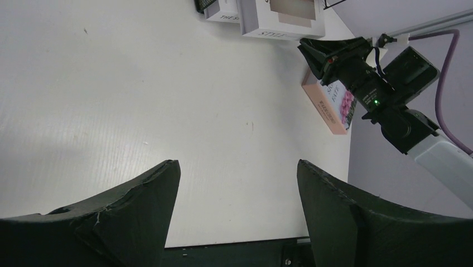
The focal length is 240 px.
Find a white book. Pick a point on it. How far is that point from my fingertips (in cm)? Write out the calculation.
Where the fingertips would meet: pixel (233, 167), depth ≈ 14.9 cm
White book: pixel (221, 12), depth ≈ 38.4 cm
Ahead = object depth − fingertip depth = 38.4 − 14.9 = 23.5 cm
Right of the fingertips ≈ -2.3 cm
Down from the fingertips ≈ -22.3 cm
Total distance = √(ahead² + right² + down²) = √(23.5² + (-2.3)² + (-22.3)²) = 32.5 cm
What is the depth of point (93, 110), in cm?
30.5
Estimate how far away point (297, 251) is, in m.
0.591
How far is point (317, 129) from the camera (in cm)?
68.7
